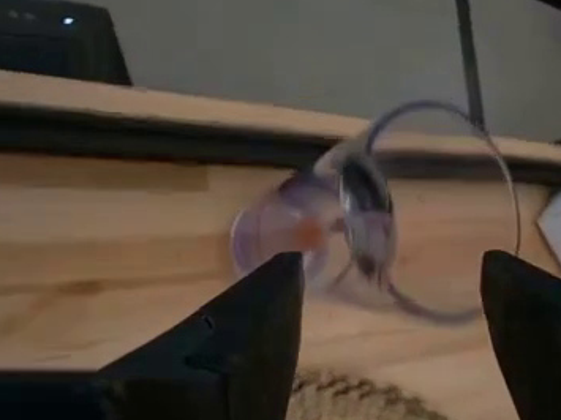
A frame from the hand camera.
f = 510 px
- farther item, pixel <157, 221> vs pixel <508, 75>: Pixel <508, 75>.
- depth to pixel <493, 212>: 16.1 in.
- pixel <549, 338> z-depth: 2.9 in.
- closest between pixel <220, 171> and pixel <65, 363>: Pixel <65, 363>.
- dist pixel <157, 221> to pixel <220, 171>: 1.8 in.
- distance between pixel <29, 262> and pixel <65, 363>: 1.9 in.
- pixel <29, 262> distance to camera: 9.9 in.
